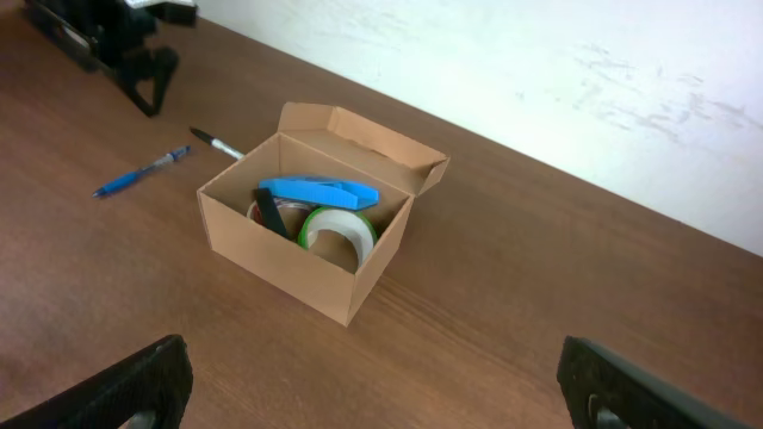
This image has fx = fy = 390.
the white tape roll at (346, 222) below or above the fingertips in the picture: above
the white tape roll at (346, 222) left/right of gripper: left
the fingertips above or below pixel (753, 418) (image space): above
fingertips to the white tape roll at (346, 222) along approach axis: 34 centimeters
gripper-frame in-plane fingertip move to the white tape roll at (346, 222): 4 centimeters left and 13 centimeters down
